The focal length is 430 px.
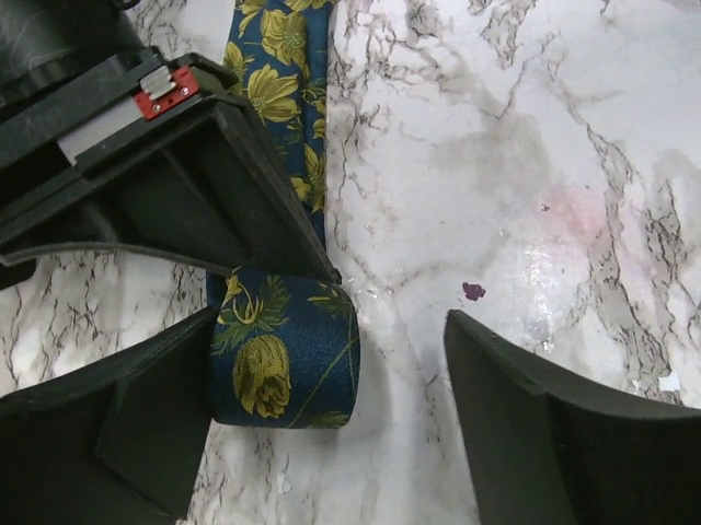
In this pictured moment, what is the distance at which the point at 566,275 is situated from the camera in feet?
0.573

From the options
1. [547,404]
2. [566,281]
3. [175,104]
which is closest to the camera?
[547,404]

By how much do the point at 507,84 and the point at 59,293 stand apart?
0.245m

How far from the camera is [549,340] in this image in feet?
0.546

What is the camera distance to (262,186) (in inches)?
5.85

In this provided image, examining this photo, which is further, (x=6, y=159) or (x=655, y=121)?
(x=655, y=121)

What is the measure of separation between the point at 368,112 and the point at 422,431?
6.08 inches

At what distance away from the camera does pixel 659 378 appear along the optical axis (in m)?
0.156

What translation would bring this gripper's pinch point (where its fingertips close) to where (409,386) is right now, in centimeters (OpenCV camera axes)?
(2.8, 2.8, 1.9)

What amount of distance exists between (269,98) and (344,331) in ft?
0.442

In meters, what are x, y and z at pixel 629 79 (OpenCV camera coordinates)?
(0.132, -0.090, 0.203)

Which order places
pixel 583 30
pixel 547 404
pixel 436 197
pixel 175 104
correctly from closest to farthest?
pixel 547 404, pixel 175 104, pixel 436 197, pixel 583 30

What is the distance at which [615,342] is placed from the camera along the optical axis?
162 mm

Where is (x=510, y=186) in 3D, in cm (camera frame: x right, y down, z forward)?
(7.1, -3.7, 19.3)

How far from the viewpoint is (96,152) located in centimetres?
13.0

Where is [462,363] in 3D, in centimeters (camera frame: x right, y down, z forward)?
(2.4, 2.1, 9.4)

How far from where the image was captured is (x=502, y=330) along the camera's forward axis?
171 millimetres

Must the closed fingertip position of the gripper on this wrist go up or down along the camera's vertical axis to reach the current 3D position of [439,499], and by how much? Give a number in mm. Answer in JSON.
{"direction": "down", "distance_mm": 33}

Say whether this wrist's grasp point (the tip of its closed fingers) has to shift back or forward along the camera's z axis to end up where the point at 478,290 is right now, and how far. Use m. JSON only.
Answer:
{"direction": "forward", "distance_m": 0.029}

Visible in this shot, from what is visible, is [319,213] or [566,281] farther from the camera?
[319,213]

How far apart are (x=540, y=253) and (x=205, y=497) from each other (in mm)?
152

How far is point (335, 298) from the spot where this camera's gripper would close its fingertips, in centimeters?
0.8

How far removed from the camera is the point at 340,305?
0.481 ft

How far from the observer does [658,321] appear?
0.163 m

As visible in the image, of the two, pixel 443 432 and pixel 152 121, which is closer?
pixel 443 432

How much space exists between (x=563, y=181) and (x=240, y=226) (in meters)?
0.141

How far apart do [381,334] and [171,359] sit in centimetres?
9.6
